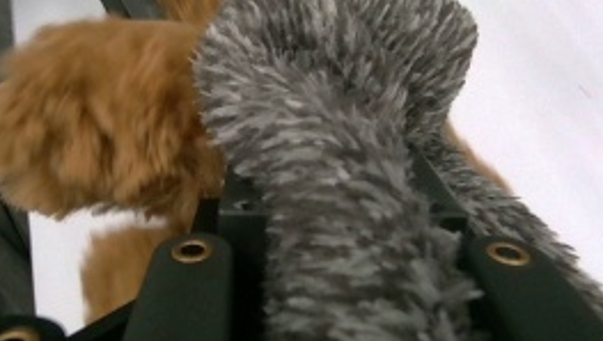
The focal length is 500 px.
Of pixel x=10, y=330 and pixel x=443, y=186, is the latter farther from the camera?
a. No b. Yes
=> b
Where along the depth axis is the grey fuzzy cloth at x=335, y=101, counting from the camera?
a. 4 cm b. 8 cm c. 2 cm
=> b
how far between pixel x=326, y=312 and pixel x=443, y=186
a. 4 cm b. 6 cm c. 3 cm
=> a
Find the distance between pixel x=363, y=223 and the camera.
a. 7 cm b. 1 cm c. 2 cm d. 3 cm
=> a
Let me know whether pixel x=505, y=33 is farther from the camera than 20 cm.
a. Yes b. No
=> a
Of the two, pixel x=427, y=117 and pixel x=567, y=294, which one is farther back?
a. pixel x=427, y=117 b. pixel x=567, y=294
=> a
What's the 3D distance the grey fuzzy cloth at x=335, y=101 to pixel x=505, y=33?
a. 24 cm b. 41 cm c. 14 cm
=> a
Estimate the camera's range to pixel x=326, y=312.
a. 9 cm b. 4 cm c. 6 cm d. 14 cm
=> c
